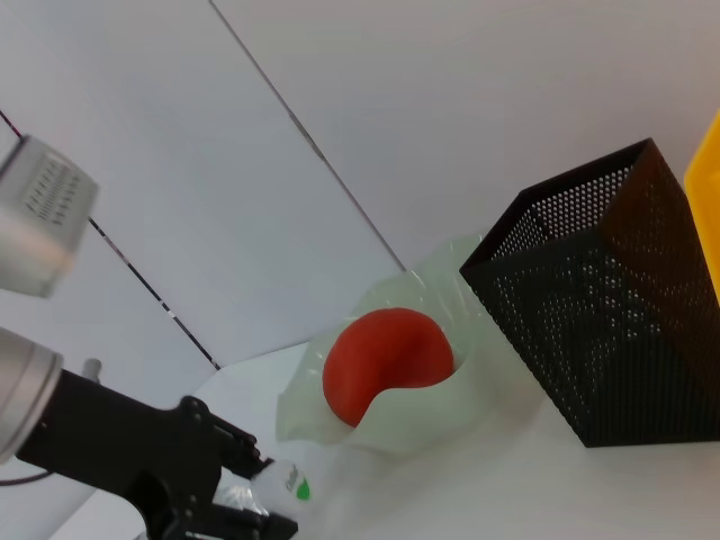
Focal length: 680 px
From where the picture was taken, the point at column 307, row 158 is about 0.616 meters away.
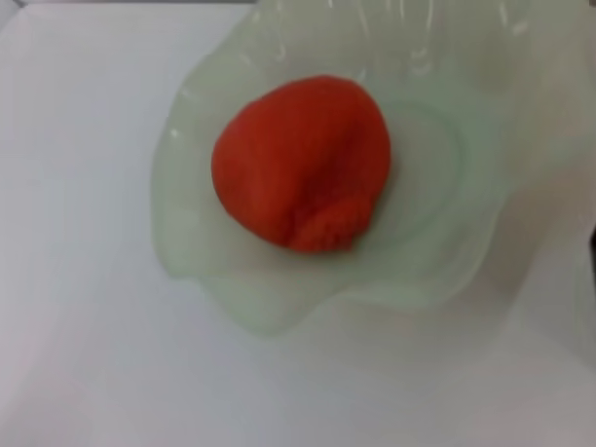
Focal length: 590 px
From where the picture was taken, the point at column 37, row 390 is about 0.353 meters away.
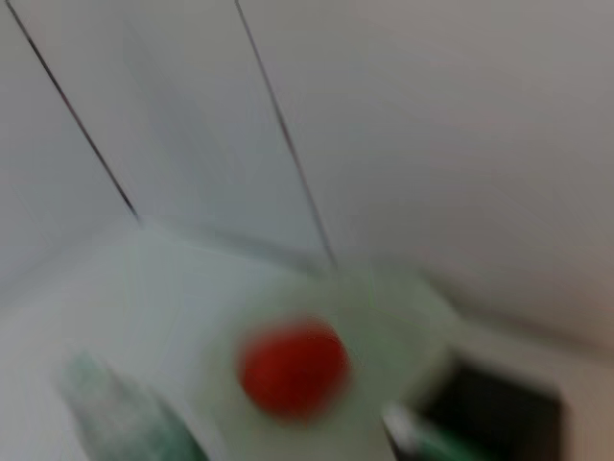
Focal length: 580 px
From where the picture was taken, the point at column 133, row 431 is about 0.532 meters away.
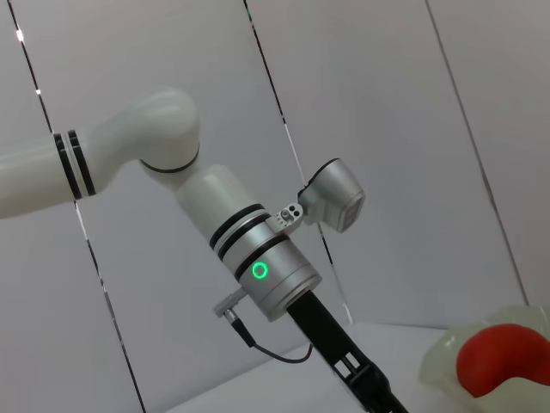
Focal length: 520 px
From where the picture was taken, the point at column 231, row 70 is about 0.970 meters away.
